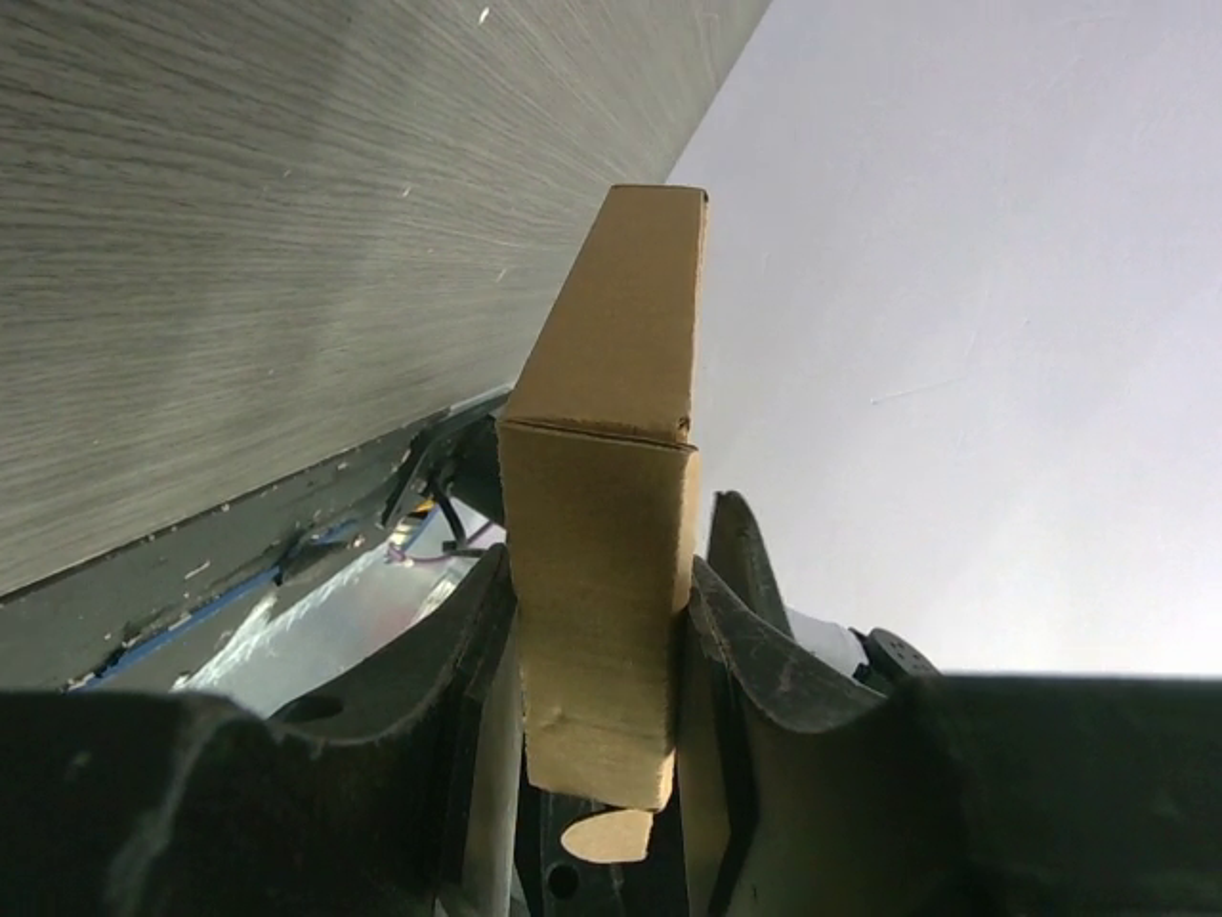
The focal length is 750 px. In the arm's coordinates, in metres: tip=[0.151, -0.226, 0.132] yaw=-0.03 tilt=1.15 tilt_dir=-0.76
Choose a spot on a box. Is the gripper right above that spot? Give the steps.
Box: pixel (600, 463)
Where the gripper would land: (90, 248)
Gap right in the picture ≈ 0.015 m
Gap up in the picture ≈ 0.046 m (as if seen from straight overhead; perspective puts the point's pixel below the landing spot)
Picture right, in the arm's axes = (cos(yaw), sin(yaw)) = (cos(-0.03), sin(-0.03)) = (1.000, -0.030)
Picture up, in the arm's axes = (-sin(yaw), cos(yaw)) = (0.030, 1.000)
Move = gap right × picture right + gap up × picture up = 0.015 × (1.000, -0.030) + 0.046 × (0.030, 1.000) = (0.016, 0.046) m
Goal = tip + move = (0.151, -0.226) + (0.016, 0.046) = (0.167, -0.180) m
Distance to move = √(0.016² + 0.046²) = 0.049 m
Lined up (within 0.02 m)? 0.049 ≥ 0.02, so no
